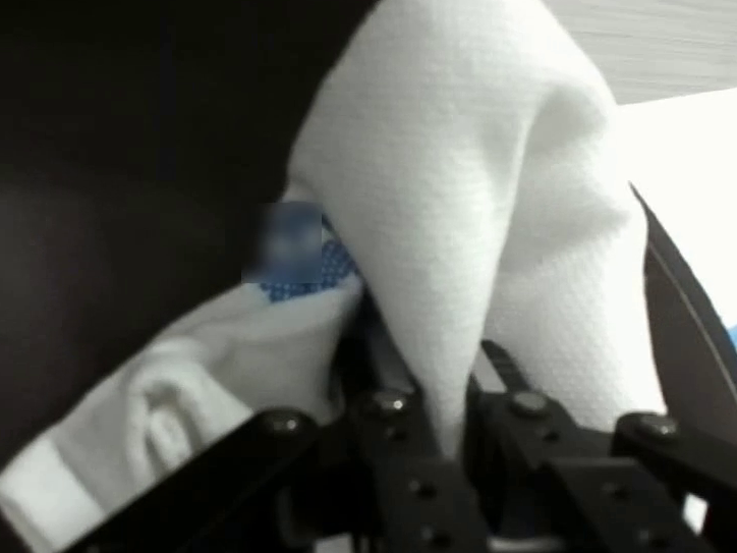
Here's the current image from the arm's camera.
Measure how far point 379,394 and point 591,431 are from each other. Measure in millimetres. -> 39 mm
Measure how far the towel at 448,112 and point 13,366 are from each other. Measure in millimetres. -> 99 mm
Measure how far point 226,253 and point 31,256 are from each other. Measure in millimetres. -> 43 mm
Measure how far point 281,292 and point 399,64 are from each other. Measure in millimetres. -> 52 mm
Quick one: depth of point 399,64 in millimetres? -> 131 mm
